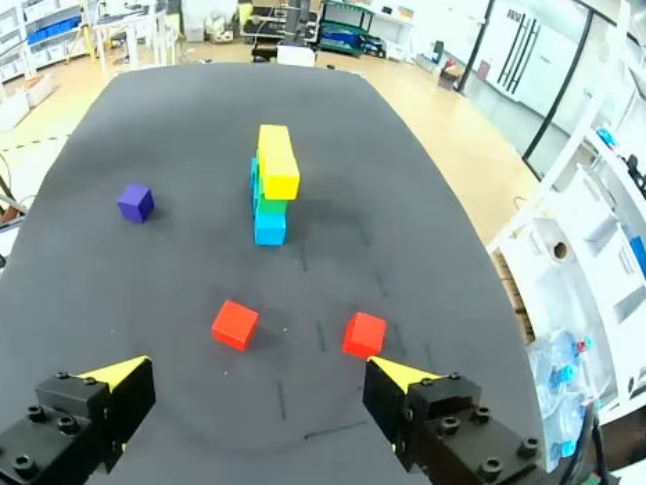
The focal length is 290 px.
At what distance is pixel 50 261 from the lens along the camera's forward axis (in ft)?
0.747

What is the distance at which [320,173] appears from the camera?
1.362 feet

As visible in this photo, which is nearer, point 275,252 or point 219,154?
point 275,252

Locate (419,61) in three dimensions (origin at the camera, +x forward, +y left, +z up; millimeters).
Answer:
(4279, -1844, 3169)

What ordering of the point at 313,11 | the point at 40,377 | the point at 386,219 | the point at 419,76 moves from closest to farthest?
1. the point at 40,377
2. the point at 386,219
3. the point at 313,11
4. the point at 419,76

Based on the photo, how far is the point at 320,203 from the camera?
377 millimetres

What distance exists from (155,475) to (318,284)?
0.243 metres

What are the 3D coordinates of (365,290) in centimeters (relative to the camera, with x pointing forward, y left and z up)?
(31.3, -4.6, -5.1)

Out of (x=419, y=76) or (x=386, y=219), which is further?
(x=419, y=76)

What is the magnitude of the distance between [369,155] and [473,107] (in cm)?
422.8

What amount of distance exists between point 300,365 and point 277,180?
168 millimetres

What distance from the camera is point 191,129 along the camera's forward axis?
0.421 m

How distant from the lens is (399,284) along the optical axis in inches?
12.97

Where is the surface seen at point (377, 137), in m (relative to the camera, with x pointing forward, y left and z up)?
(0.526, -0.109, 0.197)

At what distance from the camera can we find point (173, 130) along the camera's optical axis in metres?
0.411

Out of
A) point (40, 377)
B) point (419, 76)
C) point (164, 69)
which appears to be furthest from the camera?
point (419, 76)

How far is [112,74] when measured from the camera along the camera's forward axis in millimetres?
2153

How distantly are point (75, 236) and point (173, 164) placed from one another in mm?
170

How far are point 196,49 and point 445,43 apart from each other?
13.805 ft

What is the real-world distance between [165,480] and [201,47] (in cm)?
401.6

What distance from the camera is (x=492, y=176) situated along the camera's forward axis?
91.43 inches

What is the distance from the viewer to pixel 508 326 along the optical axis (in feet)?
1.105

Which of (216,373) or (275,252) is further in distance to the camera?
(275,252)
